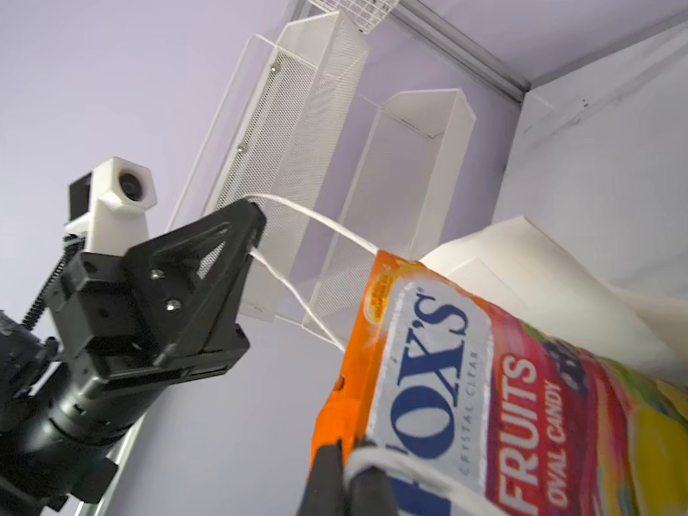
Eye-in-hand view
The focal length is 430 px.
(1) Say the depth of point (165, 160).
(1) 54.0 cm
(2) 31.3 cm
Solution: (1)
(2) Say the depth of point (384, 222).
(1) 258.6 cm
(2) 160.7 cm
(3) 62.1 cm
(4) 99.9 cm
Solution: (3)
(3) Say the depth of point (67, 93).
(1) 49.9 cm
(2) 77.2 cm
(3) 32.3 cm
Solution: (1)
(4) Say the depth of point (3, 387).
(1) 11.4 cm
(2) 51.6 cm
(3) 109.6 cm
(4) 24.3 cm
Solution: (4)
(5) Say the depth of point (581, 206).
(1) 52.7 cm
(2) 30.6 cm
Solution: (1)
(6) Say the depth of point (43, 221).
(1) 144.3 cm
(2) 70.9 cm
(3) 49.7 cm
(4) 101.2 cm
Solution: (3)
